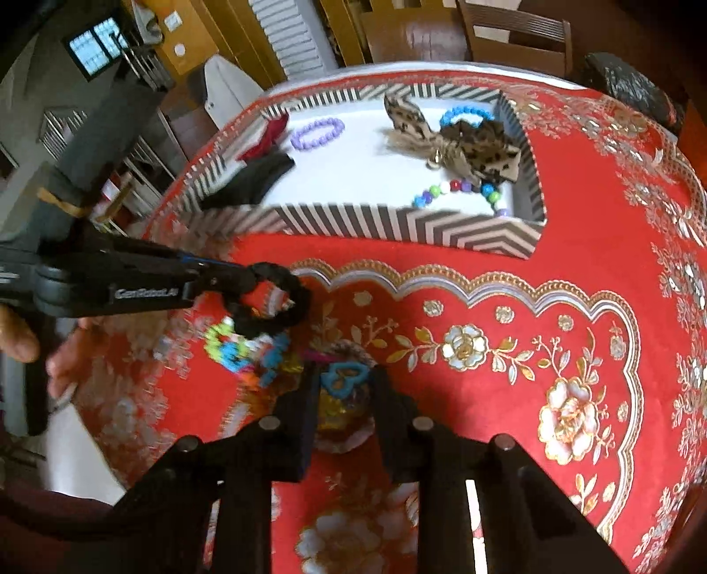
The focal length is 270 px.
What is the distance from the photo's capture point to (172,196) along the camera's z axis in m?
0.354

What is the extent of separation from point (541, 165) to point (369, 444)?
27.5cm

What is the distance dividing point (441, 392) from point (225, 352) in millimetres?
139

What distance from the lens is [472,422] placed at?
0.393 feet

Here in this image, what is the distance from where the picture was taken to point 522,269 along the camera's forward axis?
14.8cm

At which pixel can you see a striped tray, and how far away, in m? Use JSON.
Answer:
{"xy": [398, 225], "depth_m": 0.166}

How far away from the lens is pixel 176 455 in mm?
61

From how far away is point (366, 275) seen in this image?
0.587ft

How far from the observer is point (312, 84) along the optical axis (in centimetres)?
43.1

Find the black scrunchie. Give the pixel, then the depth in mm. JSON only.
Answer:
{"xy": [283, 305], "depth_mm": 187}

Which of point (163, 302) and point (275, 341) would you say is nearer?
point (163, 302)

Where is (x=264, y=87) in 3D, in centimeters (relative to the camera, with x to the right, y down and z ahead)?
(-33.7, -93.4, 86.6)

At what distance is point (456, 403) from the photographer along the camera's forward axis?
0.127 m

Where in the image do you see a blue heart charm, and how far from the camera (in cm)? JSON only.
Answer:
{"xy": [345, 380], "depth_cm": 12.0}

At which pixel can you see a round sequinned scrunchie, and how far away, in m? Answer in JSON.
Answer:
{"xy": [340, 413], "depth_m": 0.140}

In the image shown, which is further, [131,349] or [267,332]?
[131,349]

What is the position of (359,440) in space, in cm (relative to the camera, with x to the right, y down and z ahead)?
(1.0, 7.5, 13.2)

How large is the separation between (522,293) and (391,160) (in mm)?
166

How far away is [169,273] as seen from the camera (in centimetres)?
10.5

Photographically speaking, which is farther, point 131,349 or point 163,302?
point 131,349

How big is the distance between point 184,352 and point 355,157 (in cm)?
24.0
